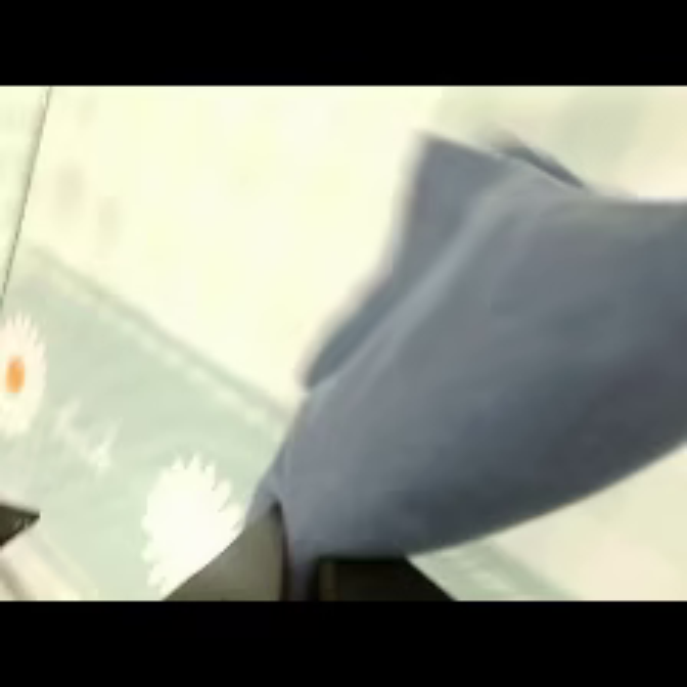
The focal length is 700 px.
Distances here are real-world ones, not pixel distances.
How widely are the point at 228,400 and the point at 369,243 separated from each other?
0.541 feet

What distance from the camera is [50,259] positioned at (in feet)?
2.294

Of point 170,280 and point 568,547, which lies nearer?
point 568,547

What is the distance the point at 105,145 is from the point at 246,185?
0.194 meters

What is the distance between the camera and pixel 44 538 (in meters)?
0.706

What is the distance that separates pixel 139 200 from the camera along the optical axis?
0.603 meters

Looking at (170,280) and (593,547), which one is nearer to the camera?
(593,547)

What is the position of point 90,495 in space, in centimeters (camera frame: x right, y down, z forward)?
(-19.2, 10.5, 65.0)

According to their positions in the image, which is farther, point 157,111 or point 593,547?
point 157,111

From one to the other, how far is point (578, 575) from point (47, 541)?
523mm

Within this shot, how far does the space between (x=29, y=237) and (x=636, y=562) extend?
2.079 ft

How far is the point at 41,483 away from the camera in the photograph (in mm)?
708

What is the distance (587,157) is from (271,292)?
22.7 cm

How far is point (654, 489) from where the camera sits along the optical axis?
13.22 inches

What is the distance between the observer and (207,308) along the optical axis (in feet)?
1.790

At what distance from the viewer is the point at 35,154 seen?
2.355 ft

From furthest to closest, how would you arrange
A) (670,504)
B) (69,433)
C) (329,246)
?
(69,433)
(329,246)
(670,504)

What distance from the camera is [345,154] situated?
454mm

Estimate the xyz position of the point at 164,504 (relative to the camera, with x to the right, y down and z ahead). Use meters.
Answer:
(-0.111, 0.101, 0.579)

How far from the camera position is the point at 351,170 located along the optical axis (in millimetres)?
451

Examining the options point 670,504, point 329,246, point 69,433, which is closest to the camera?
point 670,504

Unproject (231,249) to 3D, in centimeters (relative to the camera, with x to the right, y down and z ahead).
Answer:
(-5.0, -9.9, 52.7)

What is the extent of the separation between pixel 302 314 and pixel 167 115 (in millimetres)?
226
